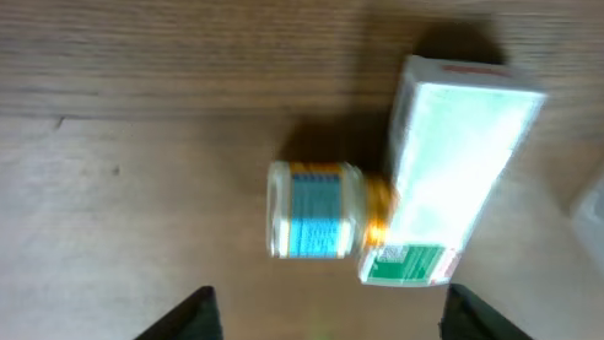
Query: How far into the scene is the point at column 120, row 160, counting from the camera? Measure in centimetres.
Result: 19.6 cm.
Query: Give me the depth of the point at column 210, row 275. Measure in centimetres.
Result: 25.5 cm.
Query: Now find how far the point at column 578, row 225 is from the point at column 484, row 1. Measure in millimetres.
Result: 181 mm.
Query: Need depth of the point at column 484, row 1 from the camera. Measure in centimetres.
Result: 15.8 cm.
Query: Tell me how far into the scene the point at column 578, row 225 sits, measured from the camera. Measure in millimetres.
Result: 252 mm.
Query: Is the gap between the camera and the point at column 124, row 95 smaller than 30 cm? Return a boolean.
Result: True
